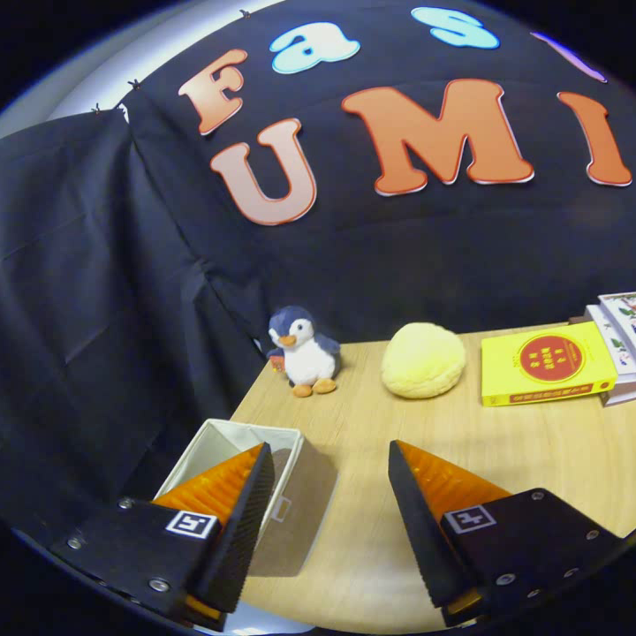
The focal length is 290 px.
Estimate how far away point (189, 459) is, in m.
0.378
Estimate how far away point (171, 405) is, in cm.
87.5
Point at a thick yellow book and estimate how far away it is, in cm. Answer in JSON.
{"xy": [547, 365], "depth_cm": 43.3}
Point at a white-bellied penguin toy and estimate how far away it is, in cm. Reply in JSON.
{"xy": [307, 352], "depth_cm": 64.5}
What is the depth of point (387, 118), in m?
0.465
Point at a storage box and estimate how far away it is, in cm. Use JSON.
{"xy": [225, 438], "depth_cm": 45.7}
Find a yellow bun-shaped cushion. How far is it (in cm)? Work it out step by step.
Pixel: (425, 354)
Edge pixels: (382, 360), (465, 360)
Size in the image = 465 - 382 = 83 px
Actual size: about 15.9 cm
Depth = focal length * actual size / size in the image = 290 * 15.9 / 83 = 55.6 cm
